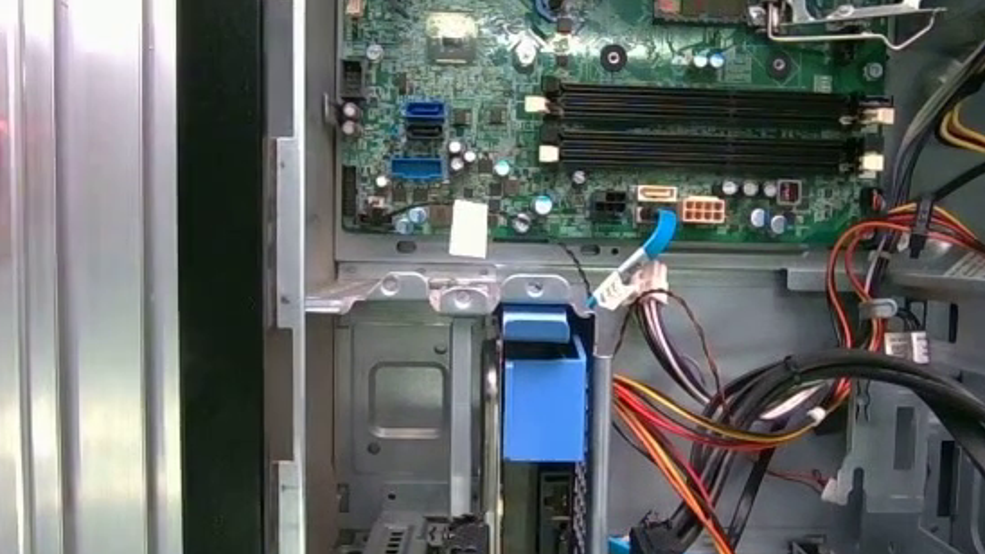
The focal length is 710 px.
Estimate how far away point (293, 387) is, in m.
0.171
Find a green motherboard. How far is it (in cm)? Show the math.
Location: (559, 62)
Opposite edges: (343, 39), (884, 49)
Apparent size = sqrt((884 - 343)^2 + (49 - 39)^2) = 541 px
Physical size ≈ 24.3 cm
Distance = focal length * physical size / apparent size = 710 * 24.3 / 541 = 31.9 cm
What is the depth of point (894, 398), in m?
0.290
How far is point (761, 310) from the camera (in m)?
0.340
